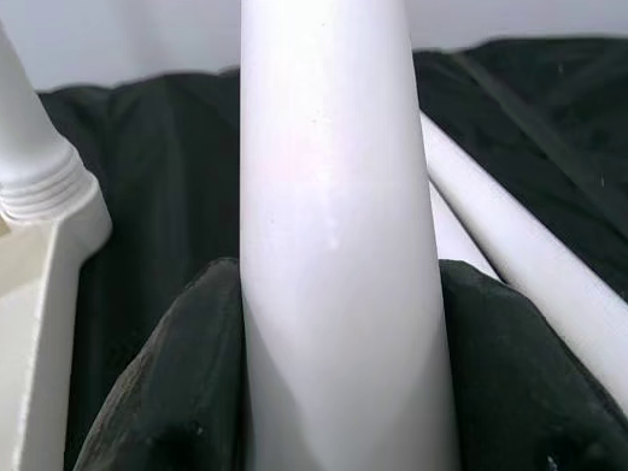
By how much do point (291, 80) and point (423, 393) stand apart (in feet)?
0.18

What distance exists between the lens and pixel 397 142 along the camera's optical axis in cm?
8.0

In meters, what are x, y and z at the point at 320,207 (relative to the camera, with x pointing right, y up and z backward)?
(0.001, 0.004, -0.074)

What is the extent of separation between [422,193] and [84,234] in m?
0.26

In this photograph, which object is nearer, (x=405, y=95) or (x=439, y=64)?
(x=405, y=95)

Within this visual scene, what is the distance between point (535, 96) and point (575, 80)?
0.146 feet

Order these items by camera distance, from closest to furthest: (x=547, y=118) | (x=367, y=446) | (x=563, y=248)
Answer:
(x=367, y=446), (x=563, y=248), (x=547, y=118)

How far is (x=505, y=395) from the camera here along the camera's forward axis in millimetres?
61

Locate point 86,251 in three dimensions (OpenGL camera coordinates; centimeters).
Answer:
(-14.0, -1.0, -29.0)

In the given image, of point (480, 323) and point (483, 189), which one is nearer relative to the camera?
point (480, 323)

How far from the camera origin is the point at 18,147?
256 mm

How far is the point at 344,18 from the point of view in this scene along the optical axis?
84 millimetres

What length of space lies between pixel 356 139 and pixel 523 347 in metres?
0.04

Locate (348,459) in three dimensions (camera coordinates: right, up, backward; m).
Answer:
(0.005, -0.030, -0.065)

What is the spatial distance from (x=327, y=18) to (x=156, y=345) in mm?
61

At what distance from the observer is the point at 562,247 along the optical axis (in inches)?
8.91

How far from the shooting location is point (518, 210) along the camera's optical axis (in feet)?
0.81

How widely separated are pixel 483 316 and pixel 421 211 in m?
0.02

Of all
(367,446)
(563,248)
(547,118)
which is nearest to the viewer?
(367,446)

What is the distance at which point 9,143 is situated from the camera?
253mm

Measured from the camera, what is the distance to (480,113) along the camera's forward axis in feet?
1.25

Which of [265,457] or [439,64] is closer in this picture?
[265,457]

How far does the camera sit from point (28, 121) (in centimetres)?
25.5
